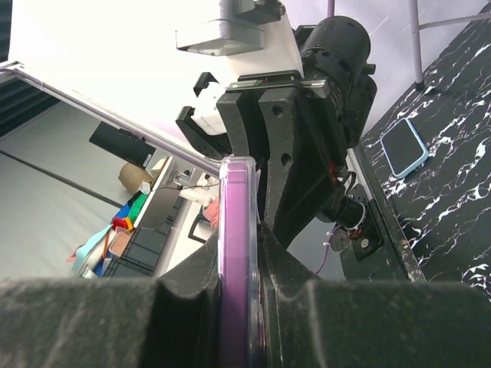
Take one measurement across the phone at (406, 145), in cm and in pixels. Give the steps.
Actual size ≈ 7.7 cm
Endpoints: (387, 157), (420, 138)
Size in pixels = √((420 - 387)² + (157 - 138)²) = 38 px
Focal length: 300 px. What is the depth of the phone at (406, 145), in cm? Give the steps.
Depth = focal length × actual size / size in pixels = 300 × 7.7 / 38 = 60.8 cm
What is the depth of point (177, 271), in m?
0.08
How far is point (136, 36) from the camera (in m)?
0.77
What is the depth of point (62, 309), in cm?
3.2
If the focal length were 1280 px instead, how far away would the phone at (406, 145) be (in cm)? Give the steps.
Depth = focal length × actual size / size in pixels = 1280 × 7.7 / 38 = 259.4 cm
